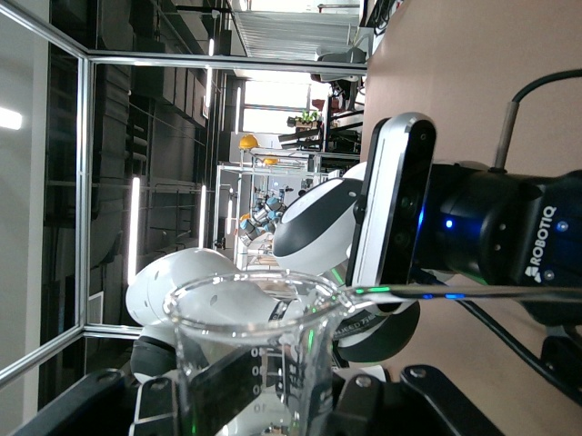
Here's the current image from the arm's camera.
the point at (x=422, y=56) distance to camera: 0.757 metres
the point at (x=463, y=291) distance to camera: 0.160 metres
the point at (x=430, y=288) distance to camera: 0.158 metres
